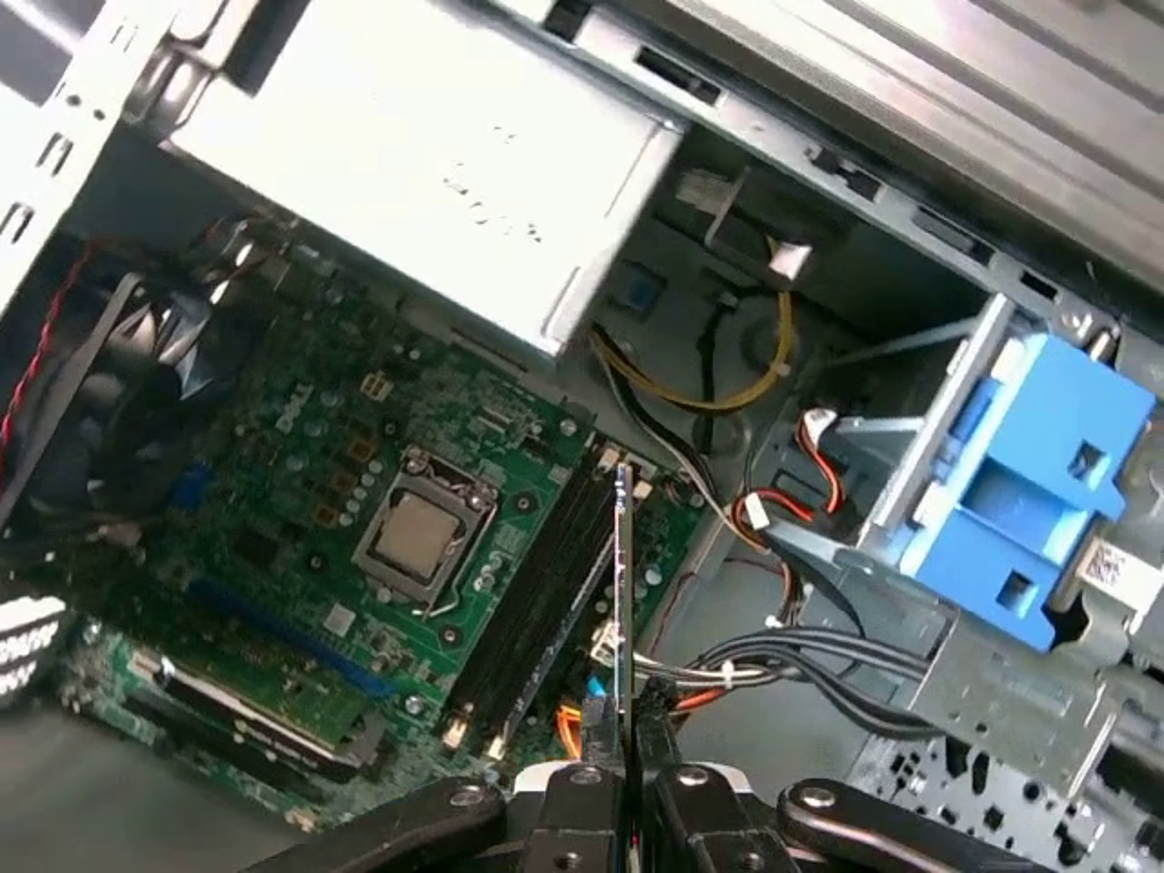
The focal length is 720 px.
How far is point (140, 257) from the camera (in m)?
0.232
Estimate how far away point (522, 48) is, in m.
0.210
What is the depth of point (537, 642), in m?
0.350
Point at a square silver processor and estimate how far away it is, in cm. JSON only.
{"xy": [433, 513], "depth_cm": 34.9}
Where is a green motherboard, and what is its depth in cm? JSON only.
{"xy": [260, 595], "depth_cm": 35.2}
